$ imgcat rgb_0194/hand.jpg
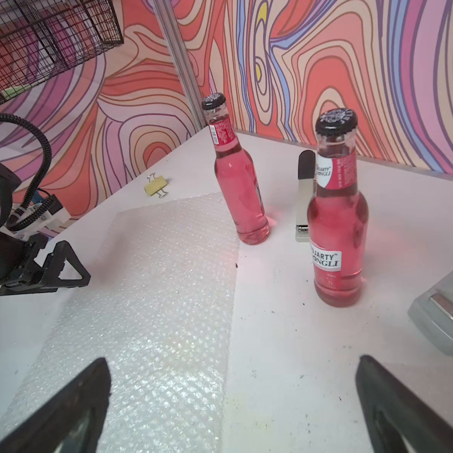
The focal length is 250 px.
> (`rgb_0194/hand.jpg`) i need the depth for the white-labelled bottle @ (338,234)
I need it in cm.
22.9 cm
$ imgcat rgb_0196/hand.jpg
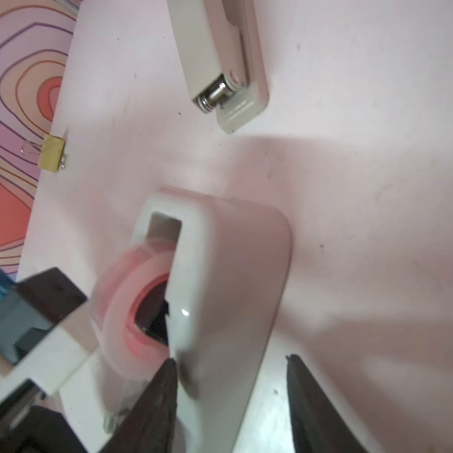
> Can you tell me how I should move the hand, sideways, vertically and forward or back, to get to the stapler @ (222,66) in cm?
0.8 cm left, 9.7 cm up and 7.7 cm forward
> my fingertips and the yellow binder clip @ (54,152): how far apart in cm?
44.8 cm
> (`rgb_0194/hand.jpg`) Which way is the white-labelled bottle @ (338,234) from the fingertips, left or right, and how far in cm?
9.0 cm right
